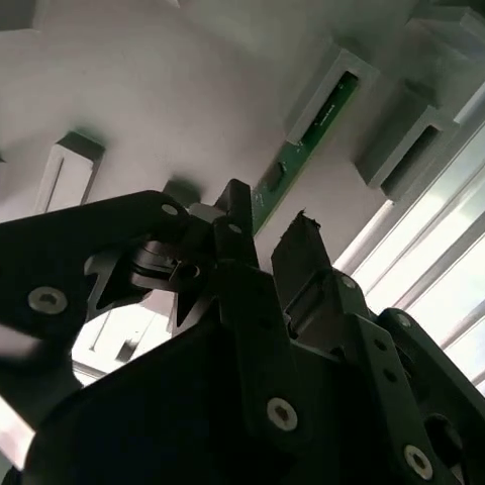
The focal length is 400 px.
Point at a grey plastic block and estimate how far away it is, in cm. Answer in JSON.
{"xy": [338, 61], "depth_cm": 13.1}
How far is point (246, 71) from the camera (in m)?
0.154
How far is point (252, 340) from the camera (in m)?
0.078
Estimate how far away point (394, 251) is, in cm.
20.3
